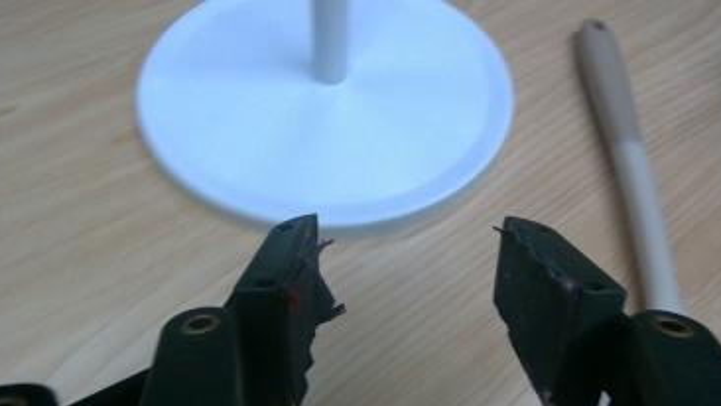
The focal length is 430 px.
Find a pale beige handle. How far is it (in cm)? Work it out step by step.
Position in the image: (597, 50)
Edges: (588, 88), (627, 76)
Size in pixels = sqrt((627 - 588)**2 + (88 - 76)**2) = 41 px
True size ~ 2.4 cm
Distance from the camera = focal length * true size / size in pixels = 430 * 2.4 / 41 = 25.2 cm
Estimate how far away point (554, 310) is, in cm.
7.7
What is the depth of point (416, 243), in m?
0.205
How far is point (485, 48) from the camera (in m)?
0.267
